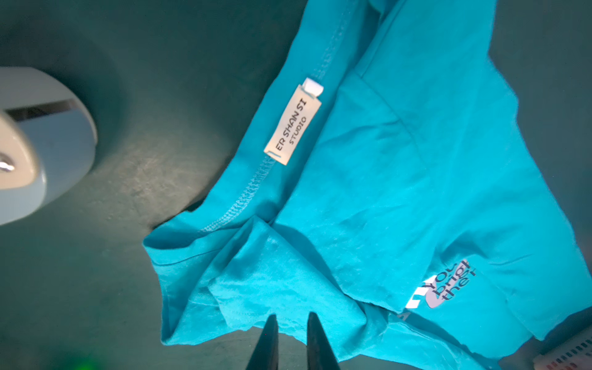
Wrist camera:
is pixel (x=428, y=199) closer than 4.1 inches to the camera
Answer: no
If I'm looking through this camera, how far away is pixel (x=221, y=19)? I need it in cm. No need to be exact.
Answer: It's roughly 10 centimetres from the lens.
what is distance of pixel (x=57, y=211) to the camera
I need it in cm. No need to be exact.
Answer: It's about 11 centimetres away.
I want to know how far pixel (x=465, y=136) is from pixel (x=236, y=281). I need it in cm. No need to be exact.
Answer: approx 17 centimetres
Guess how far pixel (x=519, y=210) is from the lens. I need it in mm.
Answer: Close to 196 millimetres.
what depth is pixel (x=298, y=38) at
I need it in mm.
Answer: 102 millimetres, roughly.
